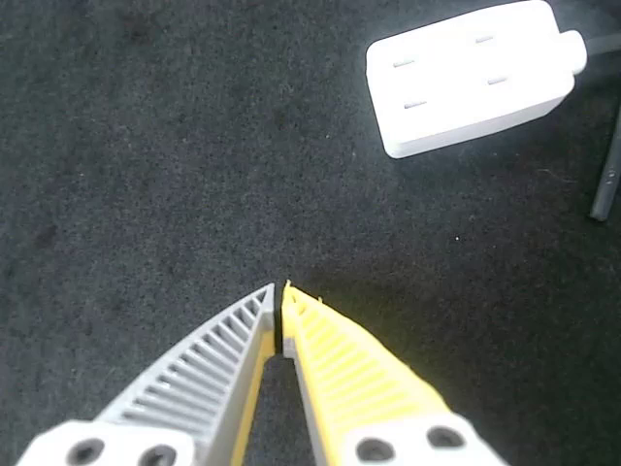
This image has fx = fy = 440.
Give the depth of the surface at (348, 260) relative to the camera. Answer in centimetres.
13.5 cm
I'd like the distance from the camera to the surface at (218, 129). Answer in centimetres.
14.1 cm
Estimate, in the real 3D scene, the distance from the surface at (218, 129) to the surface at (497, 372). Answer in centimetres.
11.2 cm
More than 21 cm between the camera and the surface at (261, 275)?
nope
